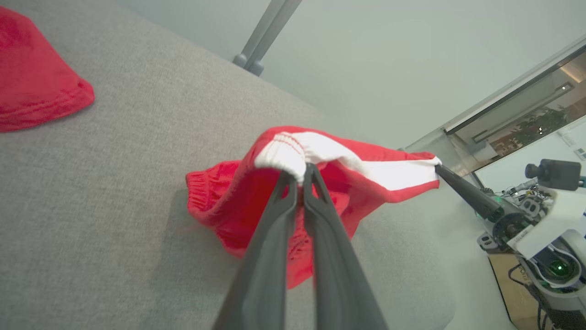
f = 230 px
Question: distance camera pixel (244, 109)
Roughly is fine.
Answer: Depth: 0.36 metres.

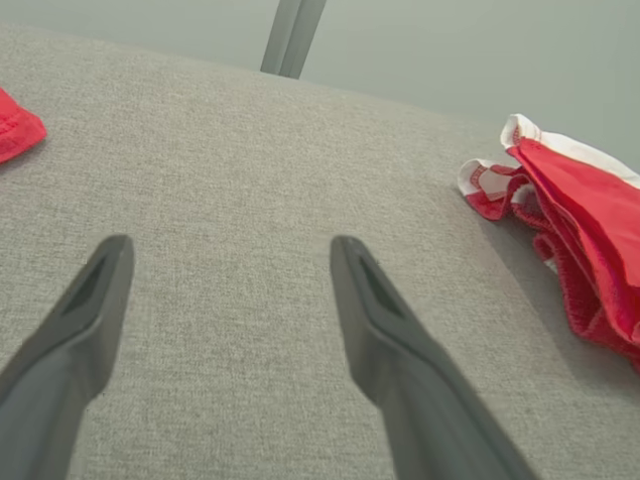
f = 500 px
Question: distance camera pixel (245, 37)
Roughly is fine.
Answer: Depth: 0.73 metres.

